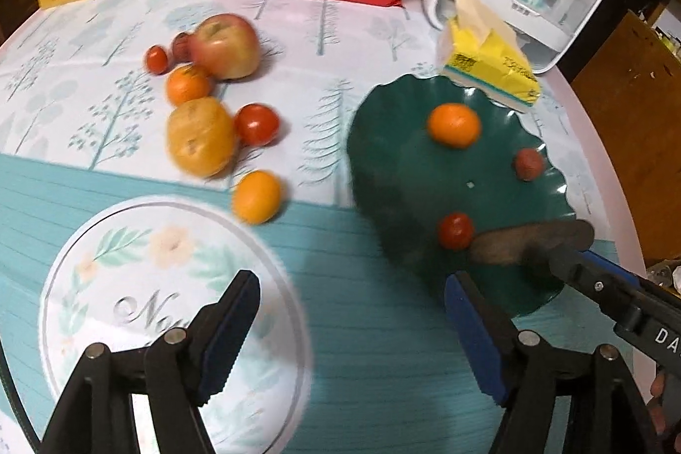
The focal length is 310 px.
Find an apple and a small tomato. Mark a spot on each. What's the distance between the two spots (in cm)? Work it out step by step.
Apple: at (224, 46), depth ≈ 21.6 cm
Small tomato: at (456, 230), depth ≈ 20.6 cm
Offset across the image ≈ 23.3 cm
Depth offset = 21.6 - 20.6 = 1.0 cm
Straight-line distance = √(offset across the image² + depth offset²) = √(23.3² + 1.0²) = 23.3 cm
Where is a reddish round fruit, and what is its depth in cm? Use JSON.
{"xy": [529, 164], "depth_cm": 26.6}
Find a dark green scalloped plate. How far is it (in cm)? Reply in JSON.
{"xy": [390, 169], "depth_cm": 24.2}
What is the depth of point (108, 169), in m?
0.189
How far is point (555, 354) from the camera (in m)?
0.062
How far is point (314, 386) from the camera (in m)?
0.159
